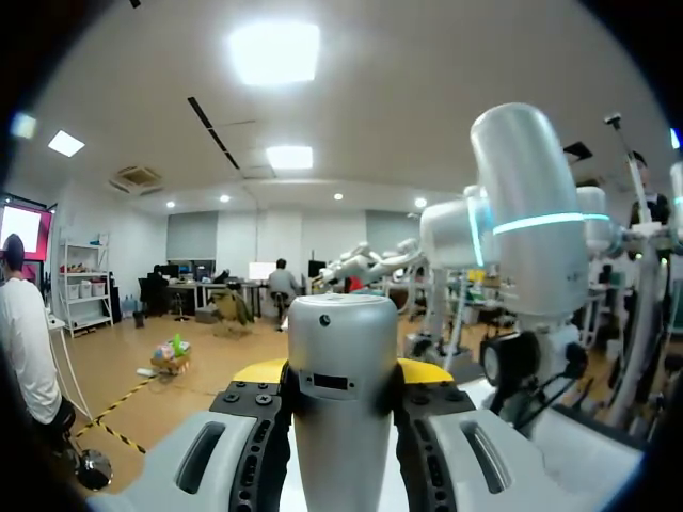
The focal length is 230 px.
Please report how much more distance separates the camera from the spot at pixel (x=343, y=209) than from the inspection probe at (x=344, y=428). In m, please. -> 4.79 m.
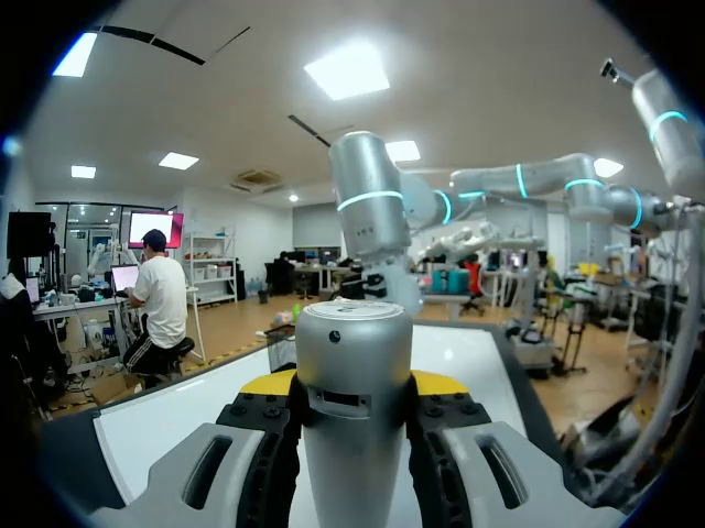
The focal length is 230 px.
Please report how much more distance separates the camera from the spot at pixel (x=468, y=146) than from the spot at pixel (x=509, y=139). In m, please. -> 0.49 m.
